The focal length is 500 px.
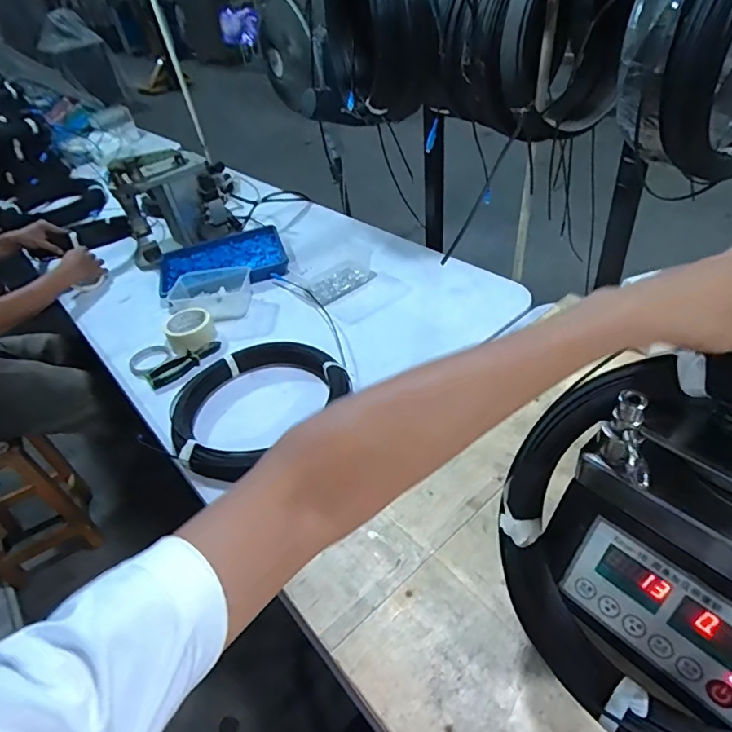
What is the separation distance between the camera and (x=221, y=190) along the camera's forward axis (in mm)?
1410

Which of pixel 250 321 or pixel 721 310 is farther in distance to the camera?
pixel 250 321

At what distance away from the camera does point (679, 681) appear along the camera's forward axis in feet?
1.298

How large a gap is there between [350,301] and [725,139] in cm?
71.7

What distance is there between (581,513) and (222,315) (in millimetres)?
912

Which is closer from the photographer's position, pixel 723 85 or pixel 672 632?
pixel 672 632

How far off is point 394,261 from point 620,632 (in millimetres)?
918

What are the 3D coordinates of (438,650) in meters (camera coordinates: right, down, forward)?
(0.078, 0.309, 0.539)

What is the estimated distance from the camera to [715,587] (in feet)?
1.233

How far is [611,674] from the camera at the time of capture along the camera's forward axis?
1.336 feet

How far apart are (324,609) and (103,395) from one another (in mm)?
970

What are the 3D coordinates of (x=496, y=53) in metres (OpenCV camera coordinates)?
(0.195, -0.466, 0.741)

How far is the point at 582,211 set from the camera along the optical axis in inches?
54.47

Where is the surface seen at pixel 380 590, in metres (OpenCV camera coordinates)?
(0.017, 0.268, 0.593)

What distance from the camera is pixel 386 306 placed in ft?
3.625

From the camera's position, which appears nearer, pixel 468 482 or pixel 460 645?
pixel 460 645

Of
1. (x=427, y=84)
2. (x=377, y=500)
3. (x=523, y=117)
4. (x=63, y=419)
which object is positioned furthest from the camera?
(x=63, y=419)

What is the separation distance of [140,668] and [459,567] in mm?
461

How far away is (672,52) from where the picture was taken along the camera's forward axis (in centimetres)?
58.3

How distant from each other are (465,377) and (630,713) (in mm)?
295

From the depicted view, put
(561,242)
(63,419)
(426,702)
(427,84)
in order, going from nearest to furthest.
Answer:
(426,702)
(427,84)
(63,419)
(561,242)

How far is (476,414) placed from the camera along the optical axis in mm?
323

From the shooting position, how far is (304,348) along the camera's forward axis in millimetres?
967
